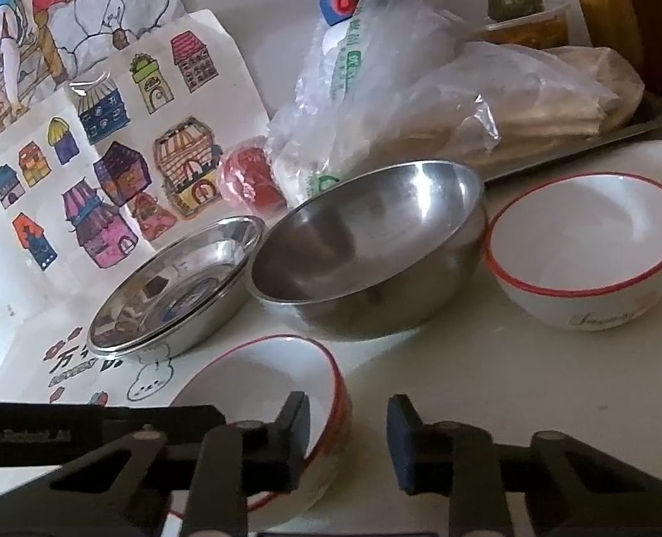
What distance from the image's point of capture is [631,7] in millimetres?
309

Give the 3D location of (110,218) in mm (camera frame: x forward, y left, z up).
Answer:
(525, 270, 63)

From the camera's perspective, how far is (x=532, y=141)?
0.940 feet

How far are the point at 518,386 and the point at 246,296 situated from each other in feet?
0.669

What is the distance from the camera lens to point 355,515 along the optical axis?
0.495 ft

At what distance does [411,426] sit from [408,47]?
278mm

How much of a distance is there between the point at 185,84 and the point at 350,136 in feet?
0.889

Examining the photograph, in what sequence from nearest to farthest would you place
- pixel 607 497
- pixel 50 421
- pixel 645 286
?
1. pixel 607 497
2. pixel 50 421
3. pixel 645 286

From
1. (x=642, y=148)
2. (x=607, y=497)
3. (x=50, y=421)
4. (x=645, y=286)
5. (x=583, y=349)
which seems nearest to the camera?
(x=607, y=497)

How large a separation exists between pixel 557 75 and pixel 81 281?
0.587 metres

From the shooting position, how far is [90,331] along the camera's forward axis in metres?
0.335

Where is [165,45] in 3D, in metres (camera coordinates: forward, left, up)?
(0.440, 0.180, 0.243)

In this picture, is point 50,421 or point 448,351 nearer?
point 50,421

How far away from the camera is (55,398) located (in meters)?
0.347

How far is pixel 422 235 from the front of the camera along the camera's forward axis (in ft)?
0.798

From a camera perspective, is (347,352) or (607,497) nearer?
(607,497)

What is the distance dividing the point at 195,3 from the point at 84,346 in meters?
0.371

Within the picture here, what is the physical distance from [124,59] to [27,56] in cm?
13.2

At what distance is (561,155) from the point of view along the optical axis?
0.275 meters

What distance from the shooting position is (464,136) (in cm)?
29.6

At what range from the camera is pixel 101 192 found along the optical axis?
50.5cm

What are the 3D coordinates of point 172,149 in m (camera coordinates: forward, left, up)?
(0.497, 0.180, 0.136)

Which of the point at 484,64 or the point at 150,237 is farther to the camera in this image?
the point at 150,237
